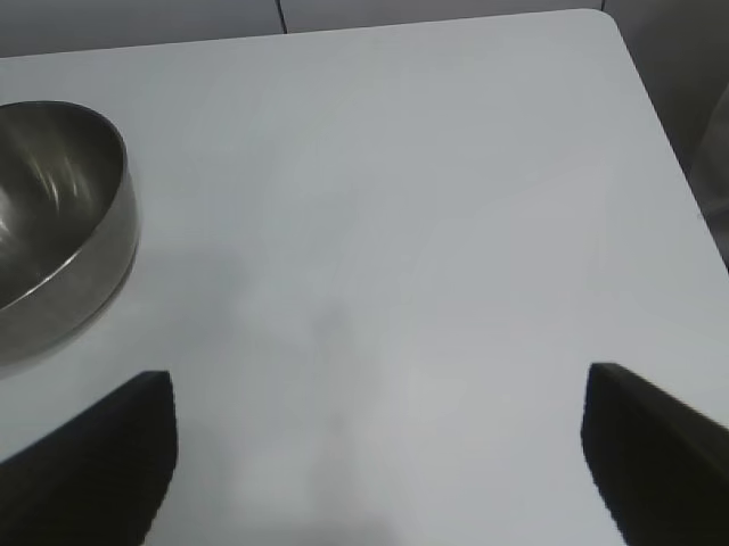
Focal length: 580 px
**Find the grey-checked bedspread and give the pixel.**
This image doesn't seem to have a grey-checked bedspread in it.

